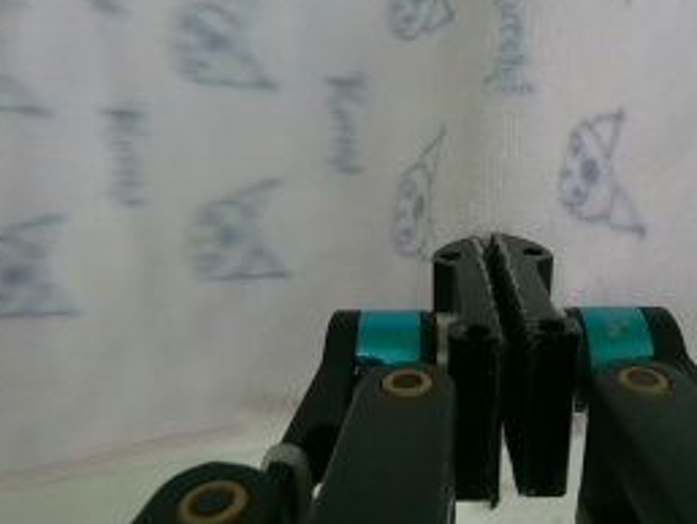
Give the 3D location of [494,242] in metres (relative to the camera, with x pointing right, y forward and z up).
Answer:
(0.032, 0.127, 0.004)

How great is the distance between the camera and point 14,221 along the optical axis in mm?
164

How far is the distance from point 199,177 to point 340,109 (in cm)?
4.0

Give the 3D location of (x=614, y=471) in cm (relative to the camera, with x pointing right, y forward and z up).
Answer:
(3.1, 6.5, -2.4)

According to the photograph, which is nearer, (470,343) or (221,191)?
(470,343)

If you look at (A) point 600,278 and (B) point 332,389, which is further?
(A) point 600,278

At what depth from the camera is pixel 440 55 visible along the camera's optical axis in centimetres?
15.0

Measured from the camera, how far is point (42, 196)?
16.3 cm

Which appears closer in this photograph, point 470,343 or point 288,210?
point 470,343

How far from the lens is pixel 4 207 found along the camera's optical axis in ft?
0.540

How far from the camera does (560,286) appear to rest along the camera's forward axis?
0.488ft

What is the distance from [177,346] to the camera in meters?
0.162

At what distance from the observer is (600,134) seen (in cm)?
14.5

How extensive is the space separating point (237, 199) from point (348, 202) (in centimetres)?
2.9

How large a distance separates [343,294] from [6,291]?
8.7 centimetres

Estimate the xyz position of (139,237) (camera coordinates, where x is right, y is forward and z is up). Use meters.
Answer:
(-0.053, 0.160, 0.006)

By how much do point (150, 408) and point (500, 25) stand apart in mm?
135

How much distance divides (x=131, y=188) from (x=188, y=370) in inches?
1.94

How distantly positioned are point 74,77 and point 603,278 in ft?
0.480

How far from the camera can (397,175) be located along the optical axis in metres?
0.153

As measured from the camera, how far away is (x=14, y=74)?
0.536ft
